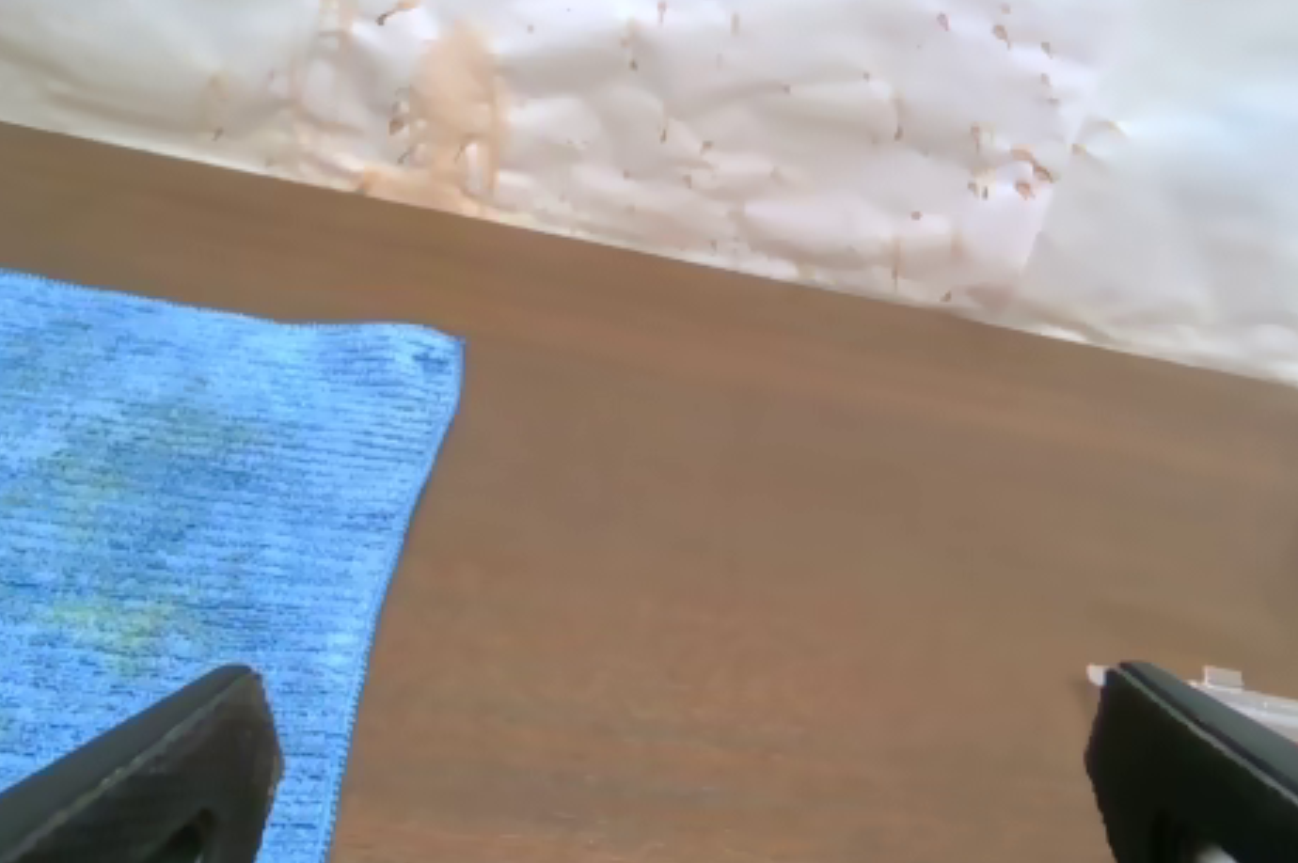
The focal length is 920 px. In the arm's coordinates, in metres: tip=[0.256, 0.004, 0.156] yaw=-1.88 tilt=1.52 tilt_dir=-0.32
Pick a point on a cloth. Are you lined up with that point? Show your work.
Cloth: pixel (105, 475)
Spot straight below the gripper: below the picture
Offset right in the picture: about -0.186 m
Offset up in the picture: about 0.196 m
Picture right, in the arm's axes = (cos(yaw), sin(yaw)) = (cos(-1.88), sin(-1.88)) = (-0.304, -0.953)
Picture up, in the arm's axes = (-sin(yaw), cos(yaw)) = (0.953, -0.304)
Move = offset right * picture right + offset up * picture up = -0.186 * (-0.304, -0.953) + 0.196 * (0.953, -0.304) = (0.243, 0.118) m
Goal = tip + move = (0.256, 0.004) + (0.243, 0.118) = (0.499, 0.122) m
Distance to move = sqrt(0.243^2 + 0.118^2) = 0.270 m
Lined up (within 0.02 m)? 0.270 >= 0.02, so no
